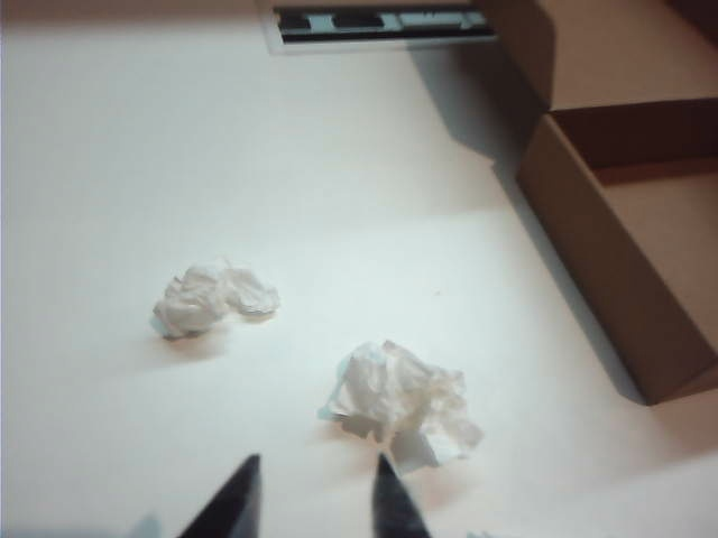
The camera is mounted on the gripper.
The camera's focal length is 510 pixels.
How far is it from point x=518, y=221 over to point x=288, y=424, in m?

Straight line: 0.214 m.

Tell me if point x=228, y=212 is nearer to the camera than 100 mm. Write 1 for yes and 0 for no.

0

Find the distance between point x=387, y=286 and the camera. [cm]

The depth is 31.8 cm.

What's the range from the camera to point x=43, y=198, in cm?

Point x=43, y=198 sits about 32.3 cm away.

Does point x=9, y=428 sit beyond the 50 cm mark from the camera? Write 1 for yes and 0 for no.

0

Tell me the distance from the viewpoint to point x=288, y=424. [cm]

26.2 cm, roughly.

